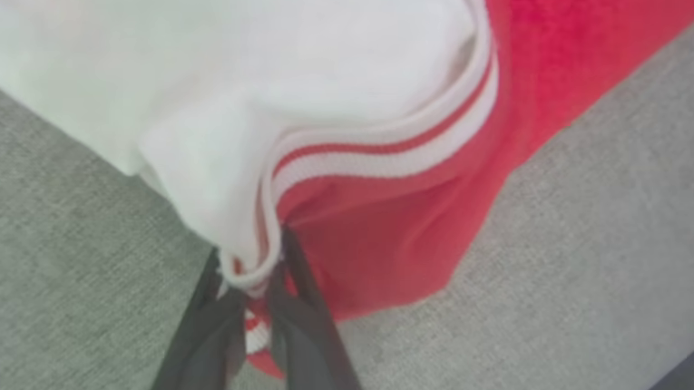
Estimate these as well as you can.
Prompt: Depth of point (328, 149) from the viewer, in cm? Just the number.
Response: 9.7

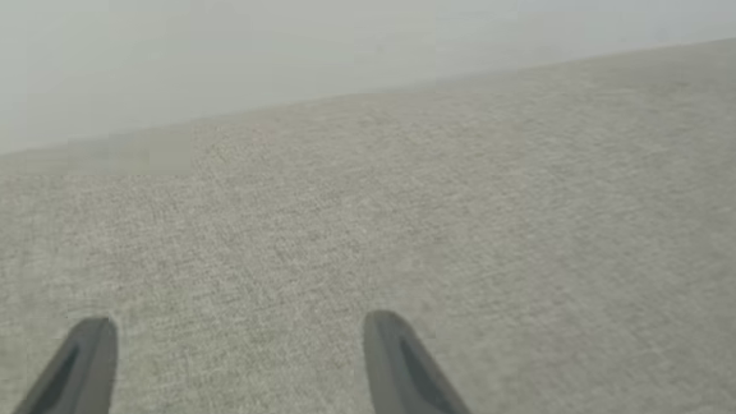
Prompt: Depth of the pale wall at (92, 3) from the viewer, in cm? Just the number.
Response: 43.1

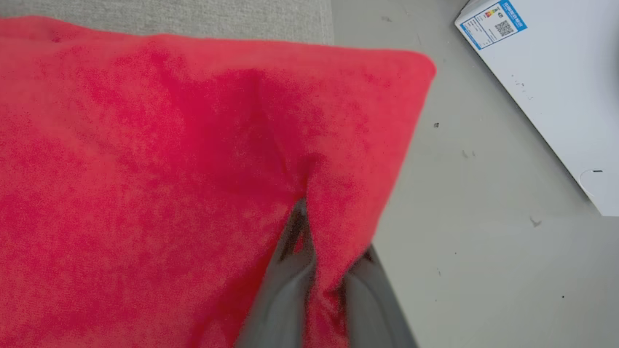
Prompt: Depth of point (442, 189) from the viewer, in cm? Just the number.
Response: 58.8

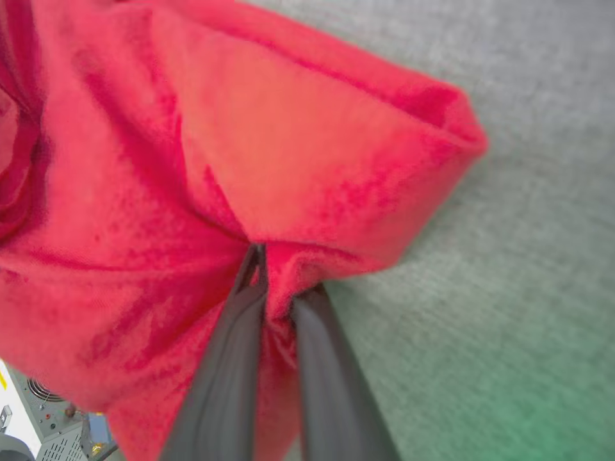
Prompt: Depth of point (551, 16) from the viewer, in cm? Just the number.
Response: 6.7

